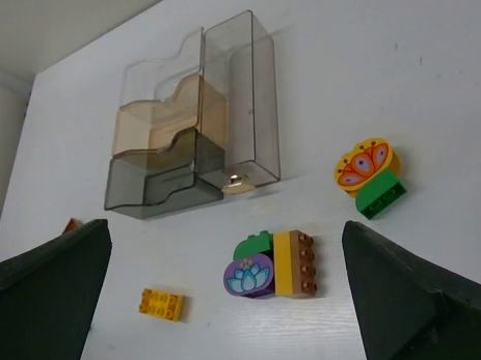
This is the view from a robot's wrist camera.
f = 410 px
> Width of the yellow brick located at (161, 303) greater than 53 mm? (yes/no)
no
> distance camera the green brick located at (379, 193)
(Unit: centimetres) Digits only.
37.9
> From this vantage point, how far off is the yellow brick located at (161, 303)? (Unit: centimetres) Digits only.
49.9
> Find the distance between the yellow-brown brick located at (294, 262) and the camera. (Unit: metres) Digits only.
0.405
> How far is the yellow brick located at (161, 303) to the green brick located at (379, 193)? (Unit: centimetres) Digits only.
29.2
